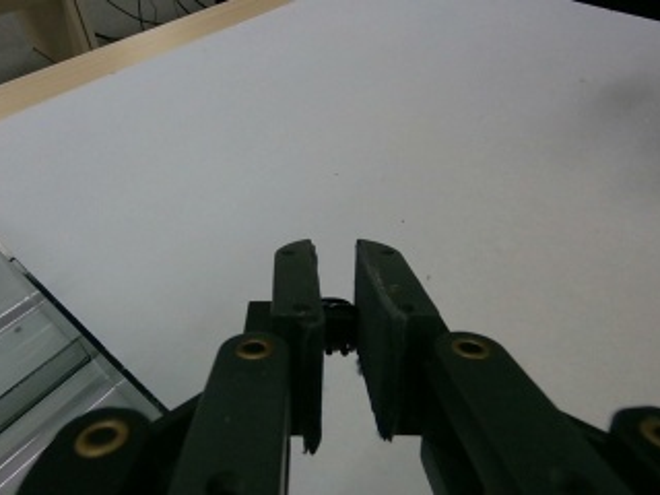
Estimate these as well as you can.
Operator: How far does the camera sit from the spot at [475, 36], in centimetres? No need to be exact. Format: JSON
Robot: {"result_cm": 45}
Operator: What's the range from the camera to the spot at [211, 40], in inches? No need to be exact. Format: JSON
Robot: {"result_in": 16}
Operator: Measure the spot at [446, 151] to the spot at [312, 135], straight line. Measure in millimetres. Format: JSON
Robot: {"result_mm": 92}
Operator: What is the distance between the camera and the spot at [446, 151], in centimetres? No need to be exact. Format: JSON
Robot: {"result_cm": 31}
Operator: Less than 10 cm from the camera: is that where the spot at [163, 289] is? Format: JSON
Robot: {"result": false}
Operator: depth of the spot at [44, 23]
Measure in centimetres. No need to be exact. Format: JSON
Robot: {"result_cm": 148}
